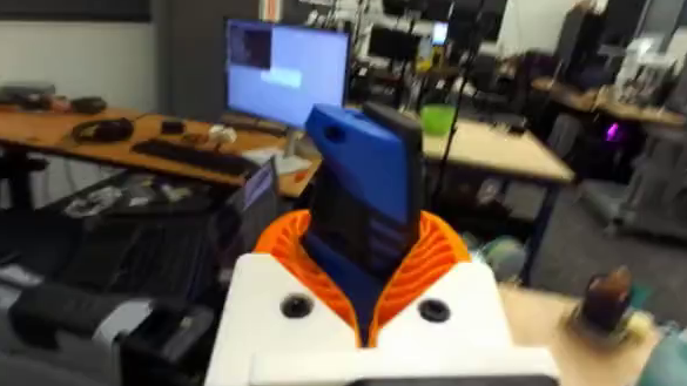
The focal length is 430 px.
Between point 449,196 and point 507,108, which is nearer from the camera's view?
point 449,196

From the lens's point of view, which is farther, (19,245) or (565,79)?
(565,79)

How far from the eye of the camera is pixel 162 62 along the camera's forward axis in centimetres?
308.8

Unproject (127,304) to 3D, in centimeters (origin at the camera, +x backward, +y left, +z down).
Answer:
(-41.6, 20.7, 10.7)

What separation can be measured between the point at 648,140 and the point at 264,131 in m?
3.305

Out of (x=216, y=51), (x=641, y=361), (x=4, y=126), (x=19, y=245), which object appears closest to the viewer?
(x=641, y=361)

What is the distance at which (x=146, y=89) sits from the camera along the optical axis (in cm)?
301.1

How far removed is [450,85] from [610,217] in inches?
70.38

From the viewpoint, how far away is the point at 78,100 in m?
1.971

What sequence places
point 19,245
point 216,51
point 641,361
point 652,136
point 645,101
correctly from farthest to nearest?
point 645,101 → point 652,136 → point 216,51 → point 19,245 → point 641,361

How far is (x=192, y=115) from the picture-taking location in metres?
3.200

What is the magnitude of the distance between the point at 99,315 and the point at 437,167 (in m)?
1.996

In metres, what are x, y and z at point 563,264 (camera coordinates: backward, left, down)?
(-2.897, -1.490, 0.486)

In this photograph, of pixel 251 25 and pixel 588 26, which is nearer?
pixel 251 25

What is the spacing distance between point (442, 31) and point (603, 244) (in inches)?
125.03

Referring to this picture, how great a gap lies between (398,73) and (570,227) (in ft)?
8.446

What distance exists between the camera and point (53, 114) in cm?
187.4

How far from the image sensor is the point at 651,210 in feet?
11.704

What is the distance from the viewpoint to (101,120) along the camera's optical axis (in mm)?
1719

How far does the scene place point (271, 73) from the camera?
157.3 centimetres

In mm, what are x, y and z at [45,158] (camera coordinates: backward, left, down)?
(-1798, 1239, -142)

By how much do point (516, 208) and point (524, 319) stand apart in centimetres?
296.4

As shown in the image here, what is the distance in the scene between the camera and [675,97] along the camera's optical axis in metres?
3.705
